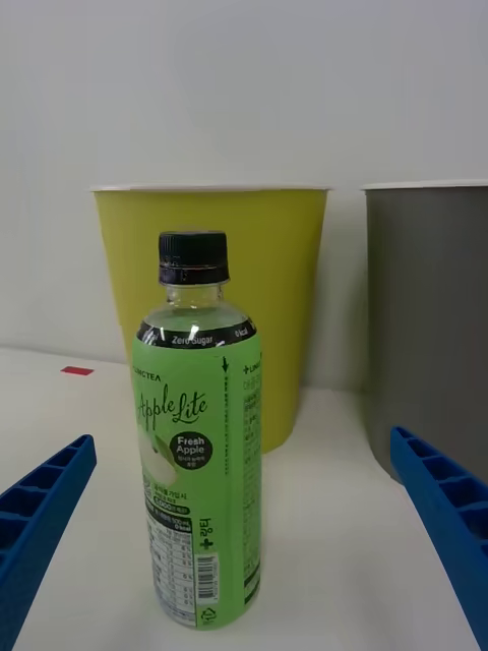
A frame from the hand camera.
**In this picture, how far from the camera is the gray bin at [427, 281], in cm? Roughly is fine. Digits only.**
25

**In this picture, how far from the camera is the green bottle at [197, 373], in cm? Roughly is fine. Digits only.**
16

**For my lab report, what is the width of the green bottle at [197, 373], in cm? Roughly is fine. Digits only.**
6

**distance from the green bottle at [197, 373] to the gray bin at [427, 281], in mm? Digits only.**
172

